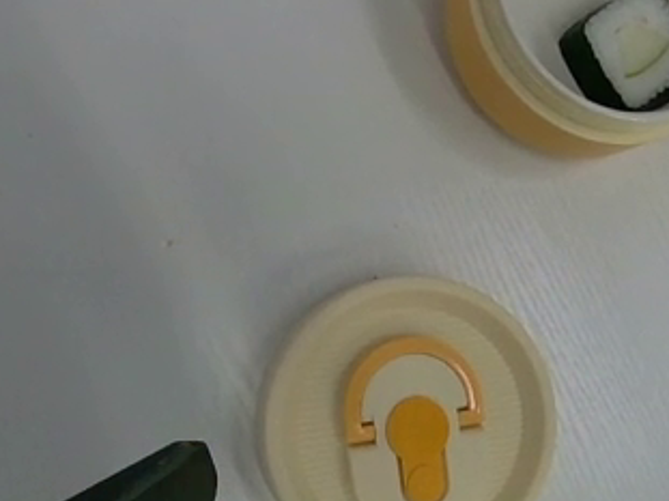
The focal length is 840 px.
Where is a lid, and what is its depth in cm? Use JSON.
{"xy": [409, 405], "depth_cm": 31.7}
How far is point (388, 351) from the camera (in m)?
0.315
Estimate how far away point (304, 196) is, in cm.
32.2
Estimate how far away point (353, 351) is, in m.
0.315
